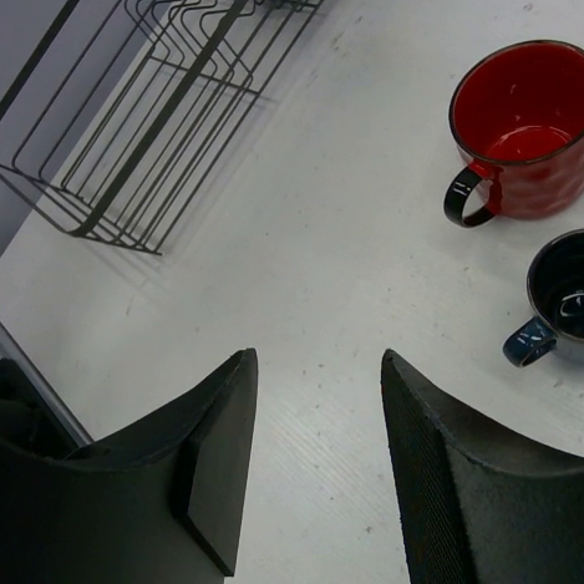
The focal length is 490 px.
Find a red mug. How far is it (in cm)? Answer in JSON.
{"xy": [526, 107], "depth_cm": 34.7}
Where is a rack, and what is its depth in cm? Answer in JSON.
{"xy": [130, 101], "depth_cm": 62.2}
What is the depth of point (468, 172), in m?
0.30
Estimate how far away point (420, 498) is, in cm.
8.8
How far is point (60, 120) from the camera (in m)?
0.65
